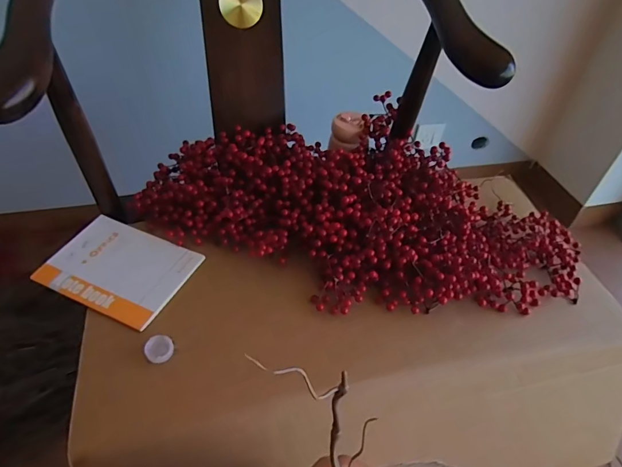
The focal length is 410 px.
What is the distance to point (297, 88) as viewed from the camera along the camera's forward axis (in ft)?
3.549

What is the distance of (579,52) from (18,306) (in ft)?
5.227

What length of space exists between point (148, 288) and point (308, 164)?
29.0 cm

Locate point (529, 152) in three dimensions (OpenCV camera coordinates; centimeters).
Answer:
(74.8, -27.7, 139.7)

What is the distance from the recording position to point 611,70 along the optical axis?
108.7 centimetres

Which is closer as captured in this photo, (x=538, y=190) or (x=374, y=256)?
(x=374, y=256)

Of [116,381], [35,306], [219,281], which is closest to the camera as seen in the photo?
[116,381]

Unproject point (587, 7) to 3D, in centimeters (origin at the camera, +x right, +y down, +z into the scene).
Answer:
(74.2, -60.6, 109.8)

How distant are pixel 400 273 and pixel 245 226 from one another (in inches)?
9.37

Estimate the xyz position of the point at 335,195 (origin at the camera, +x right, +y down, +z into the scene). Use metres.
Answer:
(0.035, -0.055, 0.596)

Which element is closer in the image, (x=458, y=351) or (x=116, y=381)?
(x=116, y=381)

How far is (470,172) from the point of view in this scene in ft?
4.867

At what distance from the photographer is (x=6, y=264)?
3.544 feet

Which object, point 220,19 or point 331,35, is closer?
point 220,19

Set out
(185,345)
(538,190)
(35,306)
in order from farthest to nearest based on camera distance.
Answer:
1. (538,190)
2. (35,306)
3. (185,345)

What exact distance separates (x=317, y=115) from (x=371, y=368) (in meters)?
0.750

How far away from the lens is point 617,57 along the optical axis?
41.78 inches

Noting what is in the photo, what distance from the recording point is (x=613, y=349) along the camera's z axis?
57.2cm

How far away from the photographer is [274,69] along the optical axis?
65.7 centimetres

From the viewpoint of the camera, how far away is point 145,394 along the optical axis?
1.523 feet

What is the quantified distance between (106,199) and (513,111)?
1324 millimetres

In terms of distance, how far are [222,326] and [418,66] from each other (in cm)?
44.8

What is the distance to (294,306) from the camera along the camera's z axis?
22.22 inches
